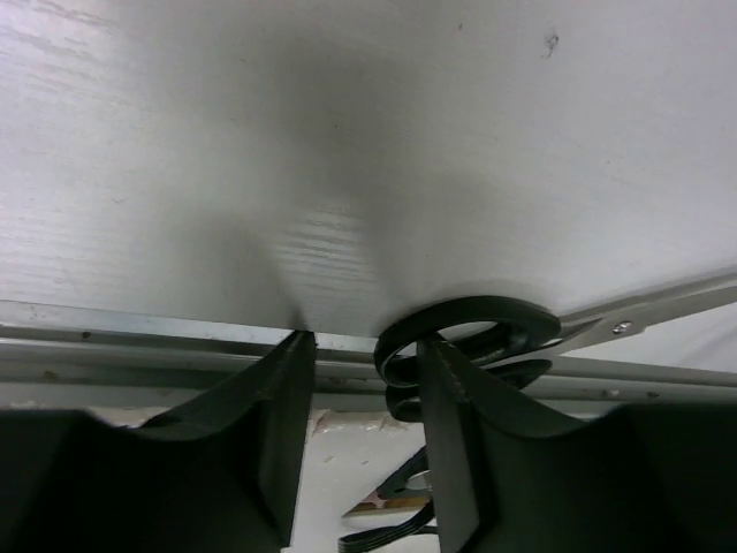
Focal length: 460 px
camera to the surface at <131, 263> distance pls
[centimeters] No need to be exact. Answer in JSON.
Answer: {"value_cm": 10}
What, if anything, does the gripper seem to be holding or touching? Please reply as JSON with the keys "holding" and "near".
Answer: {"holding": null, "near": "scissors handle"}
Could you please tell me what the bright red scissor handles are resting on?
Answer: The handles are black, not red; they're on a pale surface's edge.
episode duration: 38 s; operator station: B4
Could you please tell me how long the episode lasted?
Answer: 38 seconds
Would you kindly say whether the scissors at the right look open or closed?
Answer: The scissors appear to be closed.
